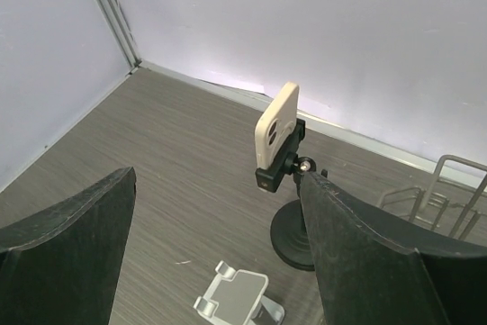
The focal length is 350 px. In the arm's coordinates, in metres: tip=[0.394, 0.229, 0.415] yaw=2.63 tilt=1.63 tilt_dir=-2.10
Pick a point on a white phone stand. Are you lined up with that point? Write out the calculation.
White phone stand: pixel (234, 303)
Going straight down, the gripper lands: below the image
Error right in the image ≈ -0.038 m
Error up in the image ≈ 0.047 m
Image right, in the arm's axes = (cos(yaw), sin(yaw)) = (cos(2.63), sin(2.63)) = (-0.872, 0.490)
Image up, in the arm's axes = (-sin(yaw), cos(yaw)) = (-0.490, -0.872)
Move = error right * image right + error up * image up = -0.038 * (-0.872, 0.490) + 0.047 * (-0.490, -0.872) = (0.010, -0.060) m
New position = tip + move = (0.394, 0.229) + (0.010, -0.060) = (0.404, 0.169) m
Length of the move = sqrt(0.010^2 + (-0.060)^2) = 0.061 m
Lined up (within 0.02 m)? 0.061 >= 0.02, so no
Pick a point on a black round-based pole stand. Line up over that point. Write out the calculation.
Black round-based pole stand: pixel (288, 233)
Going straight down, the gripper lands: below the image
Error right in the image ≈ 0.035 m
Error up in the image ≈ 0.165 m
Image right, in the arm's axes = (cos(yaw), sin(yaw)) = (cos(2.63), sin(2.63)) = (-0.872, 0.490)
Image up, in the arm's axes = (-sin(yaw), cos(yaw)) = (-0.490, -0.872)
Move = error right * image right + error up * image up = 0.035 * (-0.872, 0.490) + 0.165 * (-0.490, -0.872) = (-0.111, -0.127) m
New position = tip + move = (0.394, 0.229) + (-0.111, -0.127) = (0.283, 0.102) m
Length of the move = sqrt((-0.111)^2 + (-0.127)^2) = 0.169 m
Lined up already (within 0.02 m)? 0.169 >= 0.02, so no
